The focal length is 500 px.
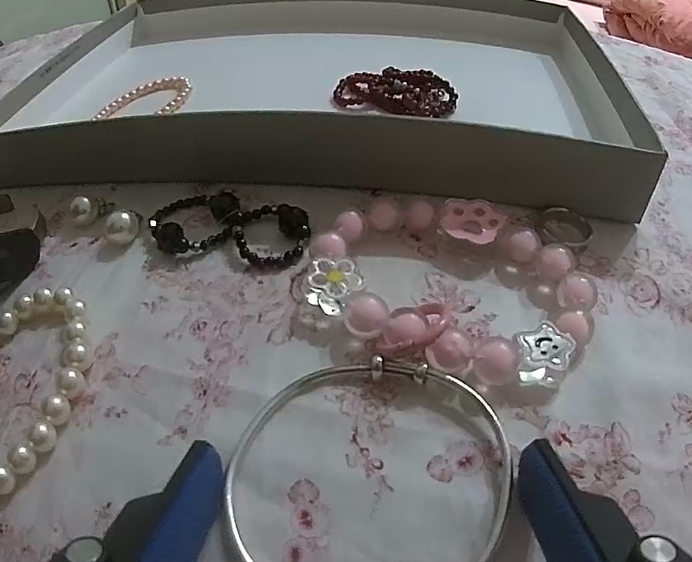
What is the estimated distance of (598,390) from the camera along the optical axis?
13.0cm

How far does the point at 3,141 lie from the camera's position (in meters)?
0.194

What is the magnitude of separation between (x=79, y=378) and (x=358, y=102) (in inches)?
6.96

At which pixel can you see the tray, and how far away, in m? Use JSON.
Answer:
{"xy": [293, 160], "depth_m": 0.186}

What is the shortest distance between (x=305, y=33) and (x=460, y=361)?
0.920 ft

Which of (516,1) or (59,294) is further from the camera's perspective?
(516,1)

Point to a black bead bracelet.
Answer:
(228, 235)

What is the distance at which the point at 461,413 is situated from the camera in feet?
0.419

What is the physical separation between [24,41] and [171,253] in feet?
1.625

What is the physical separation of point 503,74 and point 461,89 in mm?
40

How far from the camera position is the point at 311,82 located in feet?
0.862

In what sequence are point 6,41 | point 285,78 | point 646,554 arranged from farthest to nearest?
point 6,41 > point 285,78 > point 646,554

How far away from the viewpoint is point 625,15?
3.625 ft

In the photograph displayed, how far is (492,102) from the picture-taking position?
0.800ft

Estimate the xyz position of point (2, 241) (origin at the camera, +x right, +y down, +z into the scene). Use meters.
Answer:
(-0.128, -0.018, 0.155)

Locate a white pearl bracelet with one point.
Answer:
(17, 401)

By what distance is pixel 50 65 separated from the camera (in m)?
0.260

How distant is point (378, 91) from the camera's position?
0.231 metres

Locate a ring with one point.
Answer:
[567,224]

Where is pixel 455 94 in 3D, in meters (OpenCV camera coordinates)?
(0.052, -0.092, 0.229)

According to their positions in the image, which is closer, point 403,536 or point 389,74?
point 403,536
